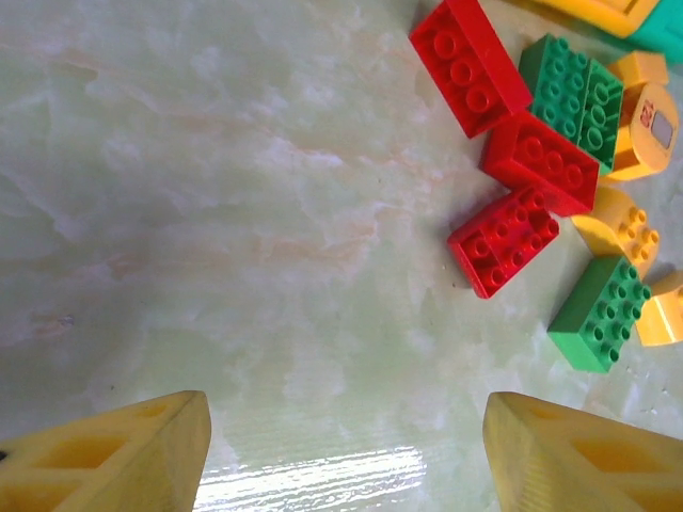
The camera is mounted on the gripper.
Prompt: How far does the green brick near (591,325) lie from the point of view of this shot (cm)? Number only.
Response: 22.1

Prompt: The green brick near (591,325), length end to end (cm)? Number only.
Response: 6.7

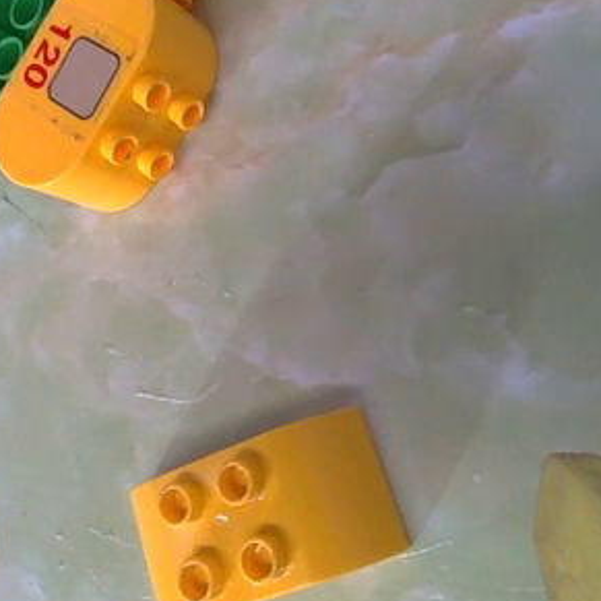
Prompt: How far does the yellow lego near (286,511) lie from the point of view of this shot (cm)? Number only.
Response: 16.8

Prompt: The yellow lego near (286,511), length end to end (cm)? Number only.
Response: 5.8

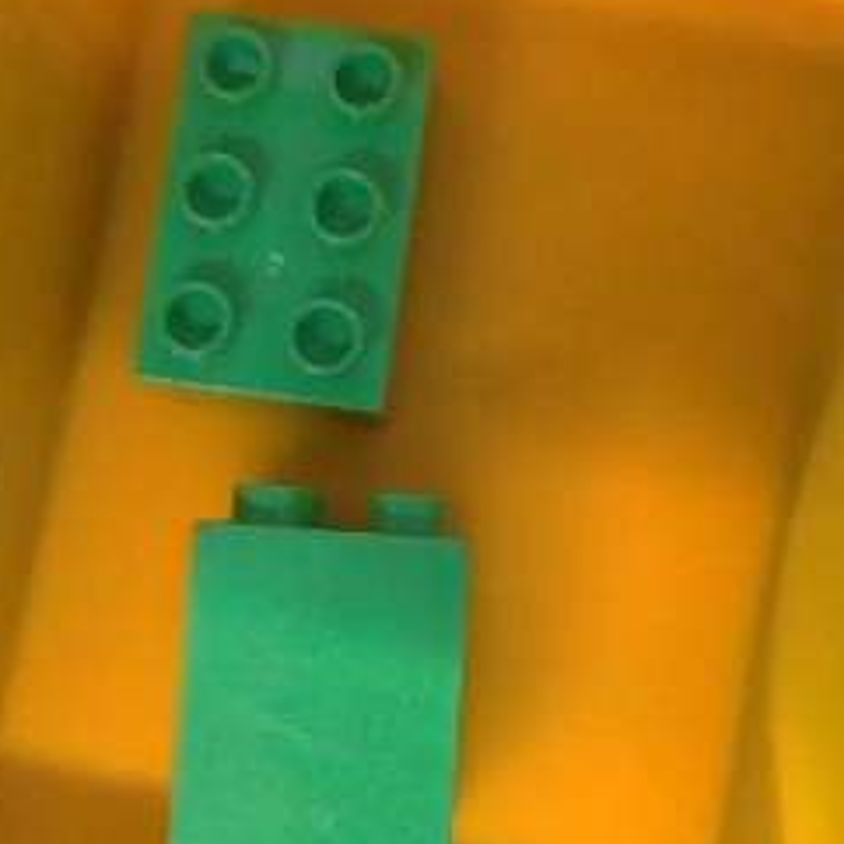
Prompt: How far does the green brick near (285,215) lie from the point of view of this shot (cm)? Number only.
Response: 17.0

